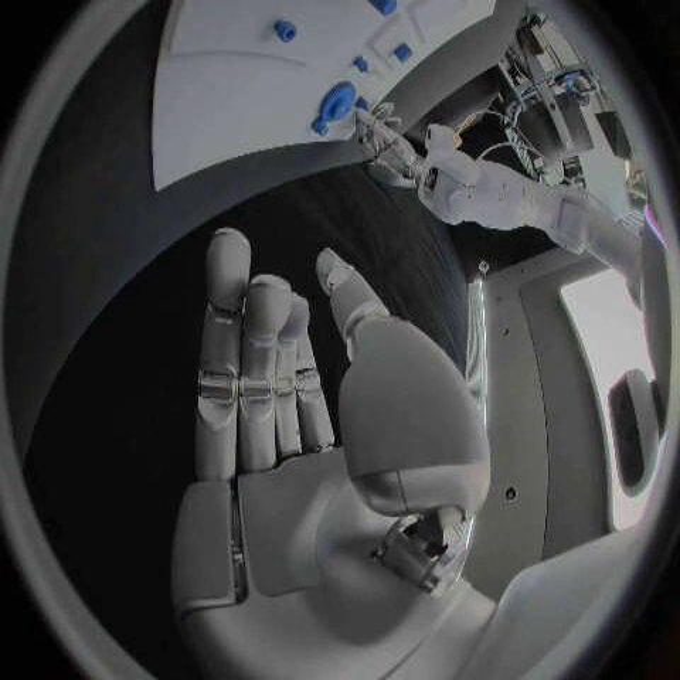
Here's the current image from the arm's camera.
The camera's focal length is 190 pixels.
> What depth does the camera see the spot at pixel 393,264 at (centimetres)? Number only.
126.2
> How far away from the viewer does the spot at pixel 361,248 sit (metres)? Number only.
1.056
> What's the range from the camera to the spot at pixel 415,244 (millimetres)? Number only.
1579
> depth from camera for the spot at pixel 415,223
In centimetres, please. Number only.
166.1
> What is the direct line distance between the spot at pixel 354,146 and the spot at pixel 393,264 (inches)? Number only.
36.3
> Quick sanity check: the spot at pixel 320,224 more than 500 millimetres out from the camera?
yes
